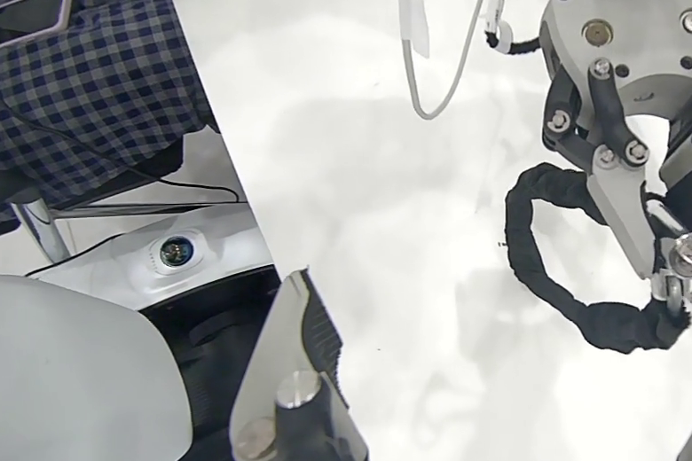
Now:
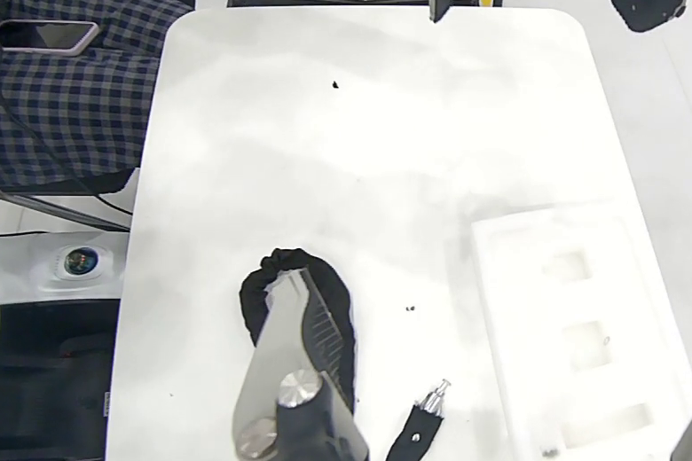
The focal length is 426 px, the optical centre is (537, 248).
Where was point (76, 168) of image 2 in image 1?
[126, 157]
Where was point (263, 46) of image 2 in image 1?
out of view
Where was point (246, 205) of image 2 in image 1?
[355, 138]
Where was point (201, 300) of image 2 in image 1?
[362, 253]
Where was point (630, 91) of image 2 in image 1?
out of view
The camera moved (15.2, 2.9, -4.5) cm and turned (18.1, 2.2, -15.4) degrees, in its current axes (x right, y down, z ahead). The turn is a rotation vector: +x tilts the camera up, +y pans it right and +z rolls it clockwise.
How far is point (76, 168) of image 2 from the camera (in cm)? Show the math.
Same point in image 1: (126, 157)
Lens distortion: too large to triangulate
Depth by eye: about 57.8 cm
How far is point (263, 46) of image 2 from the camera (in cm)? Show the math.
Same point in image 1: out of view, so can't triangulate
Depth by eye: about 56.5 cm
